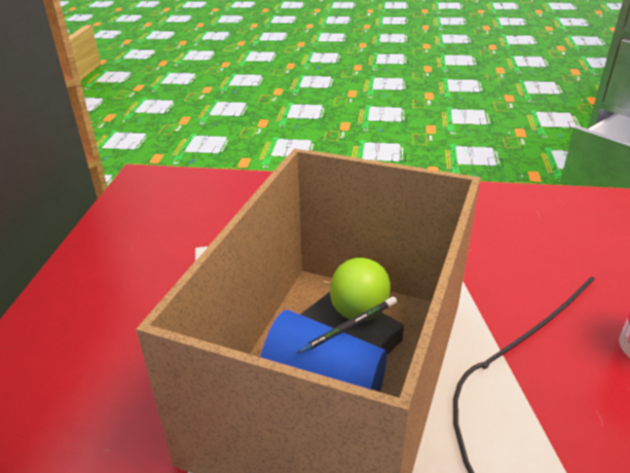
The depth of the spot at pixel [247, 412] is 0.430 m.
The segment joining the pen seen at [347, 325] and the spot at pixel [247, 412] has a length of 0.144 m.
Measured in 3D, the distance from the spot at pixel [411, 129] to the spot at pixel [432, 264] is 1.945 m.
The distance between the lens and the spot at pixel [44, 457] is 0.530 m.
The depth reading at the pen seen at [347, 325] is 0.540 m.
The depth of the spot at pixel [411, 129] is 2.523 m.
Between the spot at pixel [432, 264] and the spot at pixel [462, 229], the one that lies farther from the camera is the spot at pixel [432, 264].
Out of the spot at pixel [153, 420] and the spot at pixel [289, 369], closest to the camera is the spot at pixel [289, 369].
